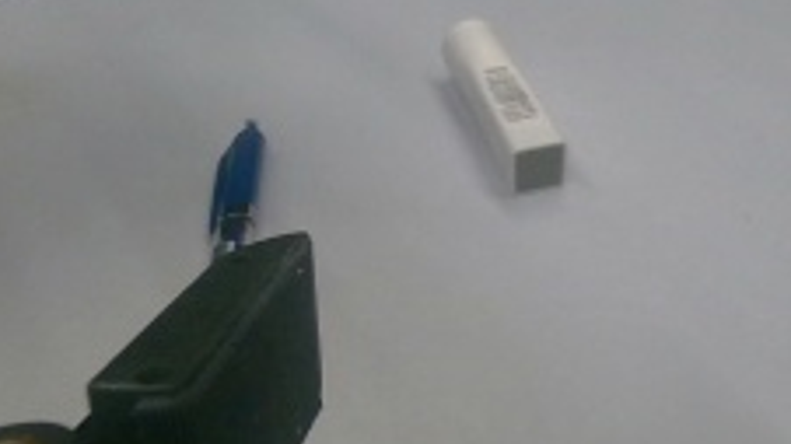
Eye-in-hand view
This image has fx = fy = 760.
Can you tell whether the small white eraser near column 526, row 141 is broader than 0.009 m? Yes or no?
Yes.
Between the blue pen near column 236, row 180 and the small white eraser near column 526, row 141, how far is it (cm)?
9.9 cm.
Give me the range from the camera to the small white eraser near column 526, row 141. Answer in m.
0.252 m.
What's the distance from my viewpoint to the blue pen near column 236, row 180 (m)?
0.256 m.
